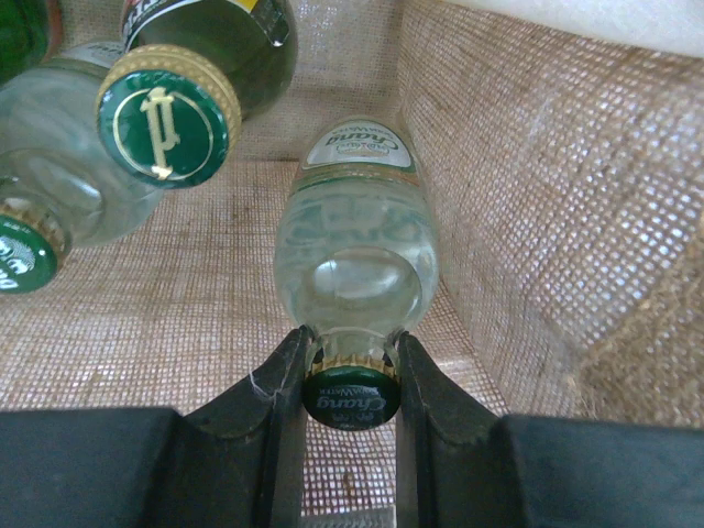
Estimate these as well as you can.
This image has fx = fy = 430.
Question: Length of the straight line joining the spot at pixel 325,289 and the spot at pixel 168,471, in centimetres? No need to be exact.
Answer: 10 centimetres

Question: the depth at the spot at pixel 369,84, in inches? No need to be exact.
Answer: 11 inches

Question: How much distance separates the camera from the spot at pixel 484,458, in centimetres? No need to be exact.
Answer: 3 centimetres

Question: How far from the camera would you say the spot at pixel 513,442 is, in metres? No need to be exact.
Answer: 0.03 metres

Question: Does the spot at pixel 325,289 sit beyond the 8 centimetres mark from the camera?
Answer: yes

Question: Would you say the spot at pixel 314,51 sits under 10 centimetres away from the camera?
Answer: no

